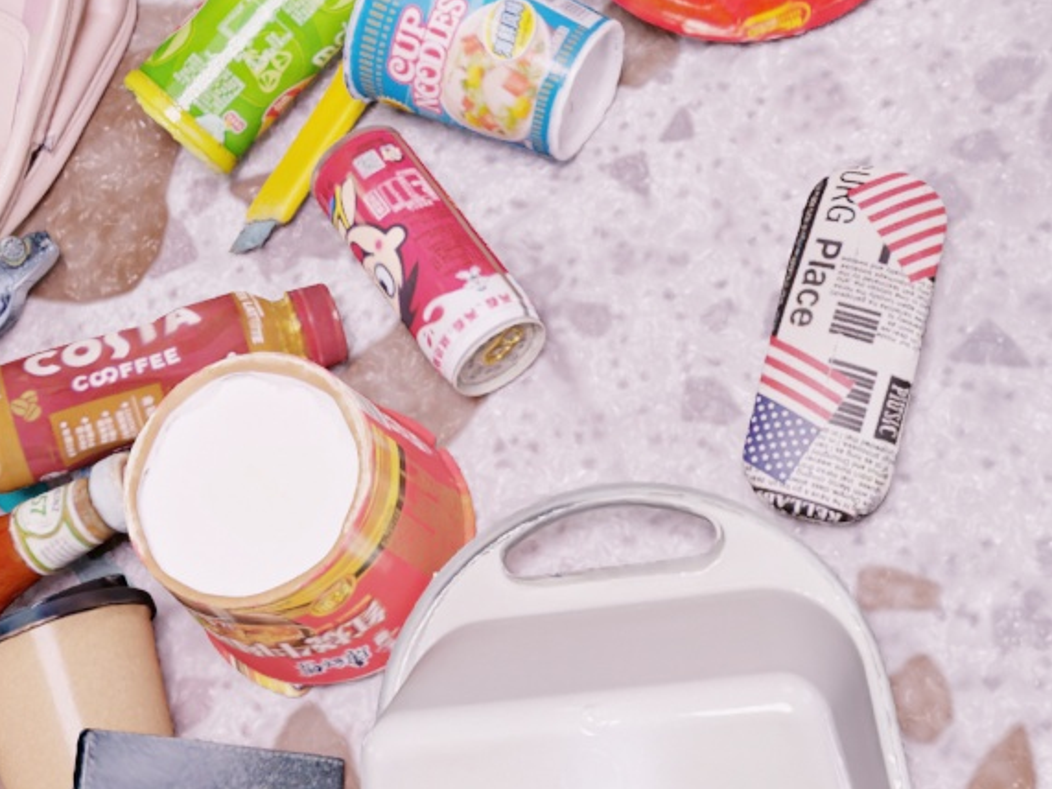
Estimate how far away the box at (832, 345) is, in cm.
72.4
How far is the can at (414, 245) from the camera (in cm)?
78.9
